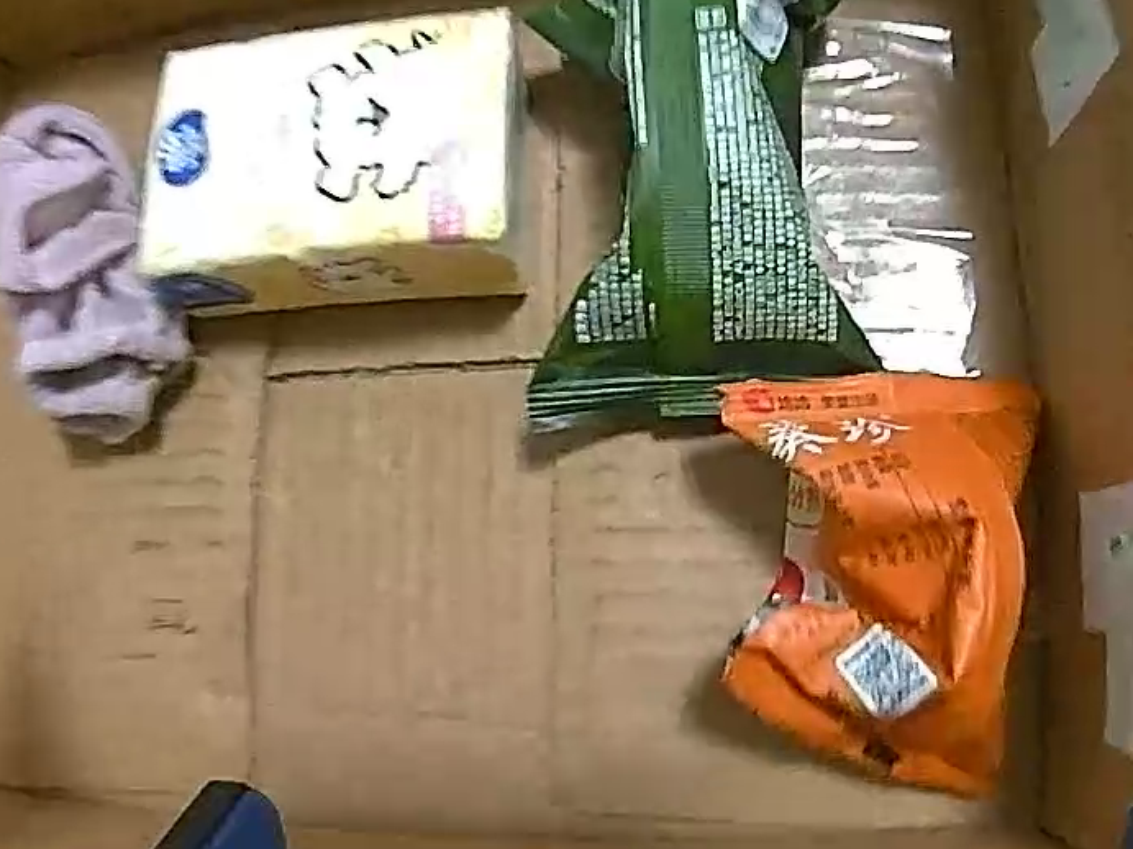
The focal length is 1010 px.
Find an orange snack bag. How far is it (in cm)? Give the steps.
Location: (887, 572)
Opposite edges: (860, 771), (882, 372)
Span in the image = sqrt((882 - 860)**2 + (771 - 372)**2) = 400 px
Physical span ~ 8.7 cm
Depth = focal length * physical span / span in the image = 1010 * 8.7 / 400 = 22.0 cm
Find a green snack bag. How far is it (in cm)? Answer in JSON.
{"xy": [707, 208], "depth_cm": 20.1}
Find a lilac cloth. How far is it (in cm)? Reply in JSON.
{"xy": [76, 284], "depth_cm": 21.0}
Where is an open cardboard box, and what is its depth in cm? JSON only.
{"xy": [1132, 307], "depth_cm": 18.1}
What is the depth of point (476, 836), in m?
0.234
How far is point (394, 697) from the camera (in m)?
0.241
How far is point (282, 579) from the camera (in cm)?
24.6
